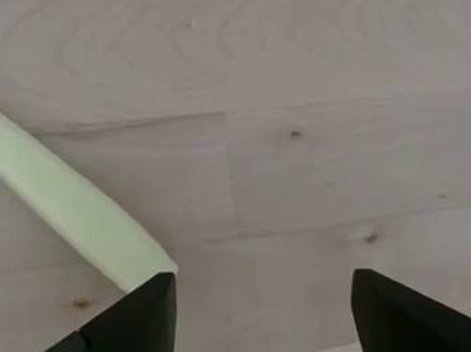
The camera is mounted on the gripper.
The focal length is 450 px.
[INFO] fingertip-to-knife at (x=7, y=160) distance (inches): 3.5
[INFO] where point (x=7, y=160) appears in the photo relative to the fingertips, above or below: above
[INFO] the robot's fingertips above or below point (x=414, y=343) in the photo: above
